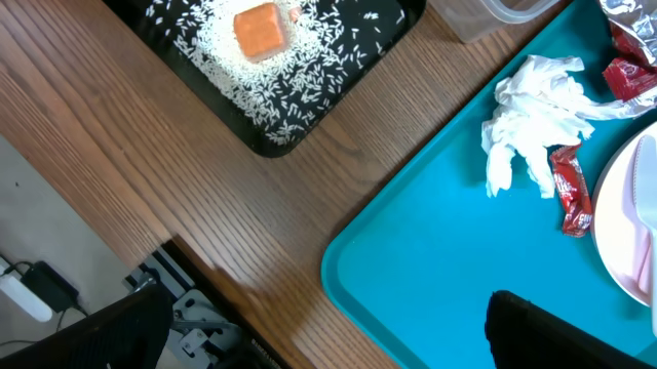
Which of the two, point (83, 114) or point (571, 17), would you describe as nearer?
point (571, 17)

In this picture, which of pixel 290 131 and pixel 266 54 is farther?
pixel 290 131

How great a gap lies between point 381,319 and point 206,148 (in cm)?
24.0

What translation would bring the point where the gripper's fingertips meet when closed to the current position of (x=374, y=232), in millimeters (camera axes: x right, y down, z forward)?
(44, 11, 223)

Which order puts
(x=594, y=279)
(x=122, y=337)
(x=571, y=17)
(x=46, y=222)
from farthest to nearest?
1. (x=46, y=222)
2. (x=594, y=279)
3. (x=571, y=17)
4. (x=122, y=337)

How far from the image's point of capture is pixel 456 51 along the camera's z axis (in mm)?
291

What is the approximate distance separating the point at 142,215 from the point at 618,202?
1.457 ft

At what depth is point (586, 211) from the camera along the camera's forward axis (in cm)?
28.1

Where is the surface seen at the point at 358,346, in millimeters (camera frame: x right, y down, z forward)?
(30, 166, 341)

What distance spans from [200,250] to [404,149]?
226 millimetres

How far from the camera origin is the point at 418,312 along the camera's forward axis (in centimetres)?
32.6

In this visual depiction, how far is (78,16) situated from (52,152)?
13.5 cm

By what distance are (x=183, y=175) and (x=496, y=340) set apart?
0.309 meters

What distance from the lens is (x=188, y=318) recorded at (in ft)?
1.052

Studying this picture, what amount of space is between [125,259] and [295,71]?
0.261 meters

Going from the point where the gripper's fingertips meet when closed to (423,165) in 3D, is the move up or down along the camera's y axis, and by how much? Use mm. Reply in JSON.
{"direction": "up", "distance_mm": 52}

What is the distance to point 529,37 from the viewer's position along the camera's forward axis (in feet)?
0.932

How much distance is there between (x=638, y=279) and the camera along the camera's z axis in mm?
296

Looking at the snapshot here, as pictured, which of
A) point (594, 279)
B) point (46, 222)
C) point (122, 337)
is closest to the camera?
point (122, 337)

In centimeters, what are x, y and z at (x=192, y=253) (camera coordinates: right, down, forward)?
(-14.0, 7.0, 34.0)

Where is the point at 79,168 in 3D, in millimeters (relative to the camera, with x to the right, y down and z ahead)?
(-254, -17, 335)

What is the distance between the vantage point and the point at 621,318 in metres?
0.311

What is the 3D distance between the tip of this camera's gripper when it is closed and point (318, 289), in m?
0.251

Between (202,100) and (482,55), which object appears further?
(202,100)

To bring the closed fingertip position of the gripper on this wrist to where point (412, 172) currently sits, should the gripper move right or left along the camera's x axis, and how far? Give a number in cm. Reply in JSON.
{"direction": "right", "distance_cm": 7.6}

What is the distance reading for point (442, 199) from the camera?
308 mm

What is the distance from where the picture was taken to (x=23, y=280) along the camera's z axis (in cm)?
127.9
